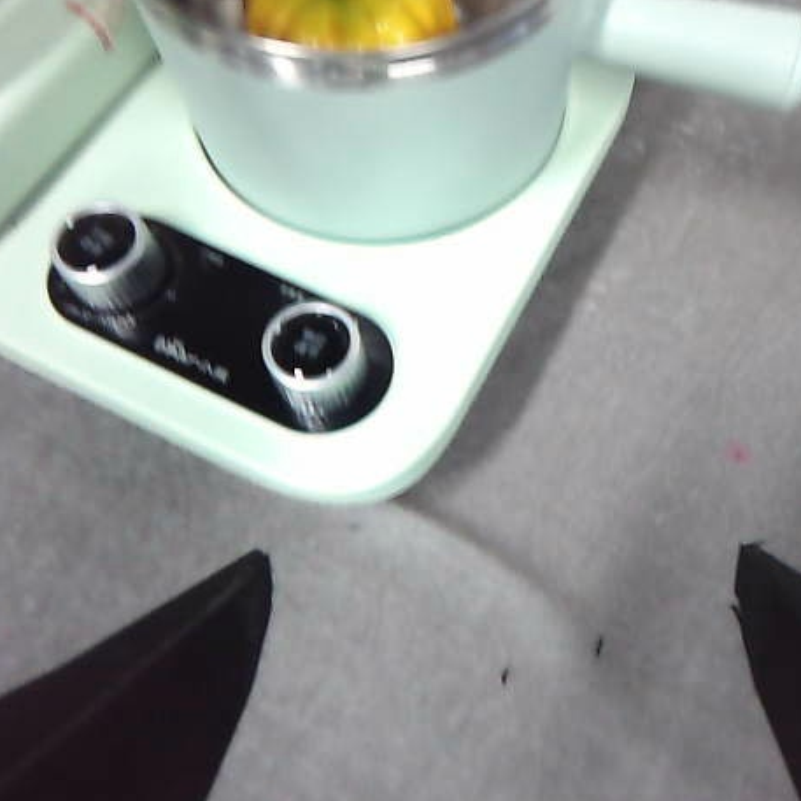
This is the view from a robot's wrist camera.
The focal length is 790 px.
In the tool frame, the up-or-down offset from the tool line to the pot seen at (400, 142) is 2.1 inches up.
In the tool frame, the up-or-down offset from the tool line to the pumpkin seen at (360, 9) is 3.7 inches up.
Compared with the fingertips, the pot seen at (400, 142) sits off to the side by 1.3 inches to the left.
